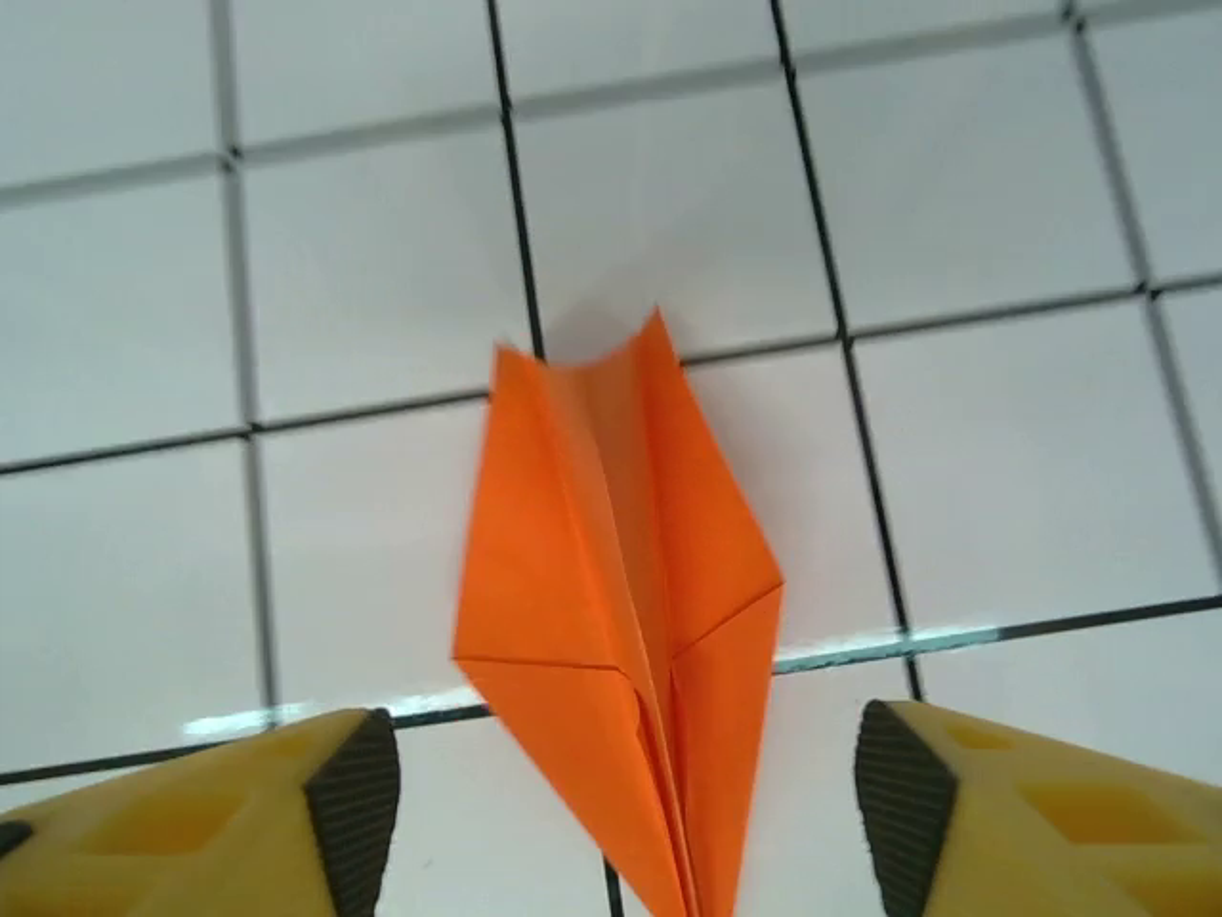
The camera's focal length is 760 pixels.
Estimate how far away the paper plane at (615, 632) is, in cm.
22.8
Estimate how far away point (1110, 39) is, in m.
0.258
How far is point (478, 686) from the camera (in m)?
0.223
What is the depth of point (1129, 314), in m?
0.244
